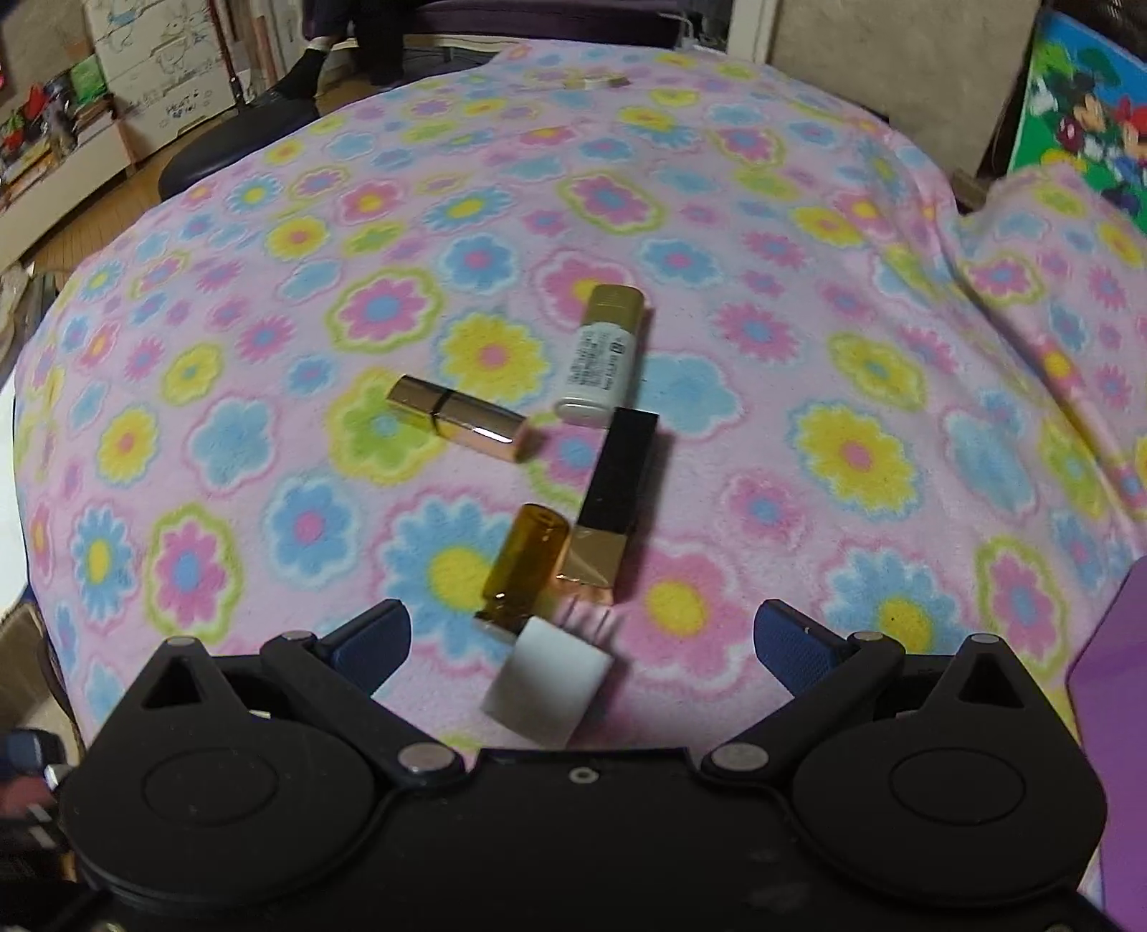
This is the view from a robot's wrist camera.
how far and which way, in camera directions (left/right, up/down, forward/back), is the gold cap located at <616, 305> from the gold lipstick located at <459, 426>? -> Right: 7.0 centimeters, up: 6.4 centimeters, forward: 3.3 centimeters.
If the white plug adapter located at <548, 688> stays put, does the gold cap located at <616, 305> need a nudge closer to the camera or farther from the camera to meet it? -> Closer.
Is the amber vial located at <522, 563> thinner than 4.6 centimeters across? -> Yep.
Which 3D move takes the gold cap located at <616, 305> to the amber vial located at <522, 563>, stated as camera left/right, up/down and forward/back distances? -> Left: 3.8 centimeters, down: 11.8 centimeters, back: 6.9 centimeters.
Determine whether the white plug adapter located at <548, 688> is down or up from the gold cap located at <616, 305> in the image. -> Down.
